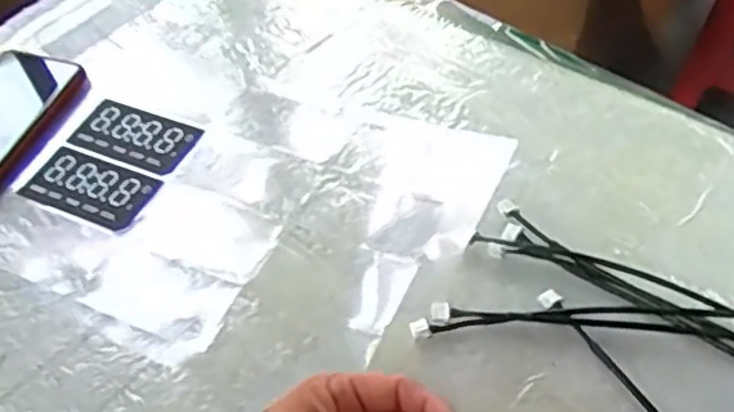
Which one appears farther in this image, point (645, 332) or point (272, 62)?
point (272, 62)

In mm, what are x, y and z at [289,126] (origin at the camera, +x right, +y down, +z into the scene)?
(-56, -57, 563)

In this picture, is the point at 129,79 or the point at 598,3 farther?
the point at 598,3

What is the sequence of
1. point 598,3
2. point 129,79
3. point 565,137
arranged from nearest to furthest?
point 565,137
point 129,79
point 598,3

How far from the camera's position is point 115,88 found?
0.597 meters

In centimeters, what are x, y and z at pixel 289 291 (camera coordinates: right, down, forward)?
(-4.7, 5.2, 47.4)

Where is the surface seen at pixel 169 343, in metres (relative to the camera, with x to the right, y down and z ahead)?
(-0.115, 0.080, 0.455)

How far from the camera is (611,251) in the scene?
0.476m

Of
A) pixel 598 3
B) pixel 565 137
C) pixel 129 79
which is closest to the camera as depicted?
pixel 565 137

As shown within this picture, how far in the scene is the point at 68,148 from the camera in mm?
558

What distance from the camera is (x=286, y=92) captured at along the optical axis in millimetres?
583

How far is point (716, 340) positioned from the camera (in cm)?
43.1

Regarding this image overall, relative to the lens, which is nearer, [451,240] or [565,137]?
[451,240]

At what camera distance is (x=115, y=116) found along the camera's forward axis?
0.574 meters

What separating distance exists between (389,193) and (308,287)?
8.4 centimetres

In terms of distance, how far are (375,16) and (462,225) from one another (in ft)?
0.753

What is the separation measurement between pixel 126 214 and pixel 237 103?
119mm

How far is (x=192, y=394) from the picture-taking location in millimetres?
435

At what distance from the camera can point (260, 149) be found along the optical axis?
0.554 meters

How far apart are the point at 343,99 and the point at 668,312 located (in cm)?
26.7

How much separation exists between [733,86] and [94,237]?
1481 mm

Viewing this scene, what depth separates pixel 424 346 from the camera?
442mm

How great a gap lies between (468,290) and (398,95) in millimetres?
181
